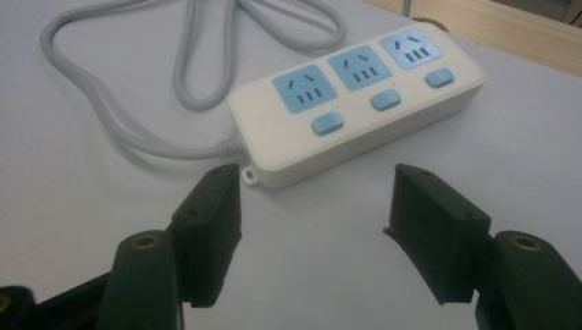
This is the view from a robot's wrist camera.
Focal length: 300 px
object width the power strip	7 cm
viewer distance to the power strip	19 cm
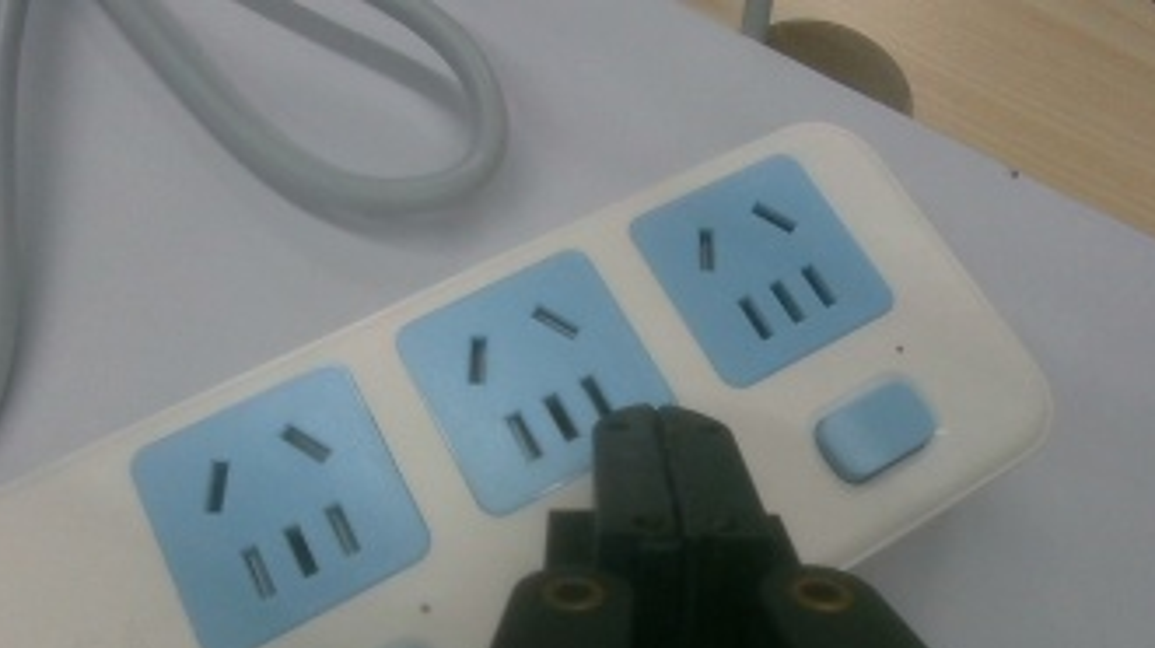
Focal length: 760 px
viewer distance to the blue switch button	12 cm
